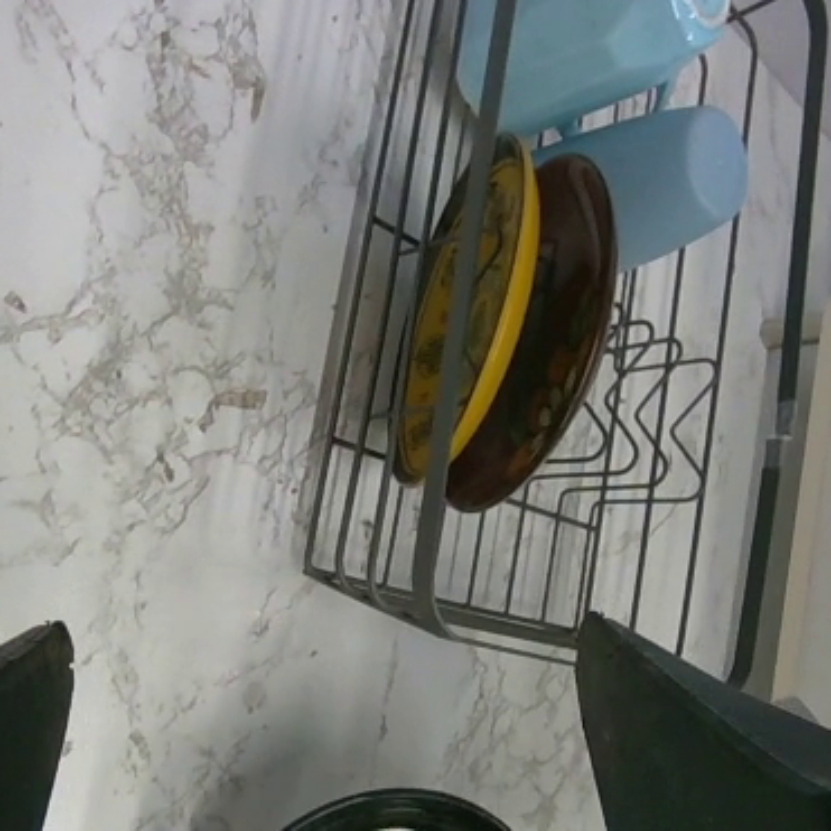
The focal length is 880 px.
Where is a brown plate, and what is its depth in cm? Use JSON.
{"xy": [549, 375], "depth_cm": 34.6}
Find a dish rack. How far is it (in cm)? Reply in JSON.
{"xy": [603, 529], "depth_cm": 56.9}
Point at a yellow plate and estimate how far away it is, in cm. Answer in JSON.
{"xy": [509, 216], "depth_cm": 31.1}
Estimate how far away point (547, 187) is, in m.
0.355
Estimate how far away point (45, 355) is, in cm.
33.8
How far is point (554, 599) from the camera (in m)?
0.537
